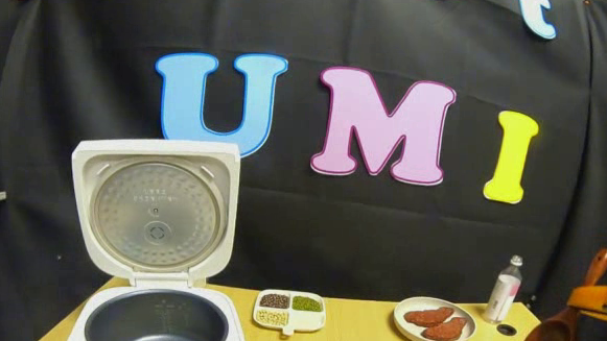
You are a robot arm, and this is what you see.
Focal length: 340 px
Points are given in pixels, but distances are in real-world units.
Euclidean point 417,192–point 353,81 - 35.5 centimeters.
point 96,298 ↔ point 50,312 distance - 64.6 centimeters.
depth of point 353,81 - 79.0 centimeters.
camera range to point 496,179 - 84.8 centimeters.
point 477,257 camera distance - 87.2 centimeters.
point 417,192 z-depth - 83.6 centimeters.
